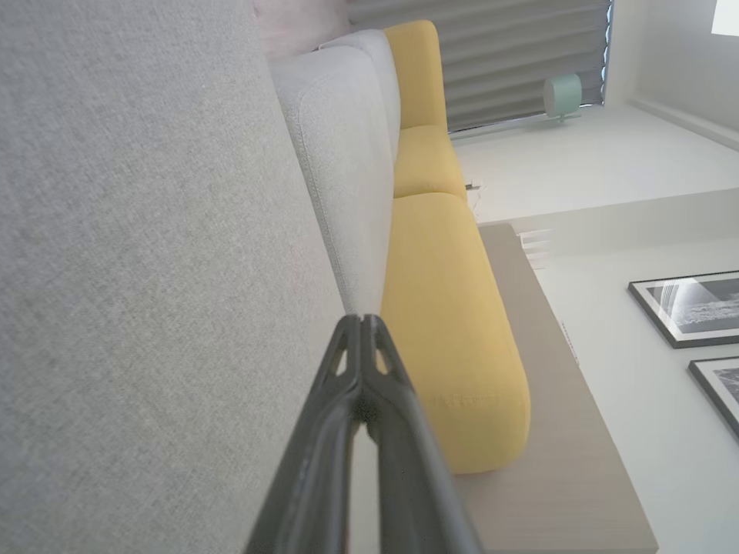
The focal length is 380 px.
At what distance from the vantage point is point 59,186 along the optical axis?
0.132 metres

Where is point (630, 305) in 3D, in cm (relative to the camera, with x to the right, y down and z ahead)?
(116.6, 12.6, 168.4)

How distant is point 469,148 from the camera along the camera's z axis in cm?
309.3

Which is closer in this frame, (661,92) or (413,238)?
(413,238)

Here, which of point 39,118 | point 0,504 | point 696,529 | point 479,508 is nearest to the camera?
point 0,504

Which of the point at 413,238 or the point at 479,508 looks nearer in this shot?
the point at 479,508

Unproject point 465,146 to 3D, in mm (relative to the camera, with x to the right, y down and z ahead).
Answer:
(784, -1069, 3151)

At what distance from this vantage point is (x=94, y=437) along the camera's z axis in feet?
0.436

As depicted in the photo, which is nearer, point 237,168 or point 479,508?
point 237,168

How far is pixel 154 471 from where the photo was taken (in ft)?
0.513

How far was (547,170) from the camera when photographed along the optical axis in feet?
7.931

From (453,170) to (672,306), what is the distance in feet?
3.693

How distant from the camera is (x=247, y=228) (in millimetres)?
255

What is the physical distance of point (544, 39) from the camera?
3.188 metres

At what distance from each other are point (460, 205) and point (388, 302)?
0.710 meters

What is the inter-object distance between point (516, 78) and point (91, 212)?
12.785 ft

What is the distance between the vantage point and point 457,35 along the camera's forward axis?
3217mm

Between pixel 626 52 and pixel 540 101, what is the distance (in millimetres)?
726

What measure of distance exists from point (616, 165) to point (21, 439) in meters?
2.789

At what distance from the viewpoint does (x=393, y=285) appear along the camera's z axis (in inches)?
44.12

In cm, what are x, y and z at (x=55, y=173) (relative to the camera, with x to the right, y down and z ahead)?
(-11.3, -3.8, 13.1)

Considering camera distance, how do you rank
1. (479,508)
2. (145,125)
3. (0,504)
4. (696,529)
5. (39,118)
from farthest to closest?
(696,529) → (479,508) → (145,125) → (39,118) → (0,504)

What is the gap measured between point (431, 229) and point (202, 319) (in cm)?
123.8
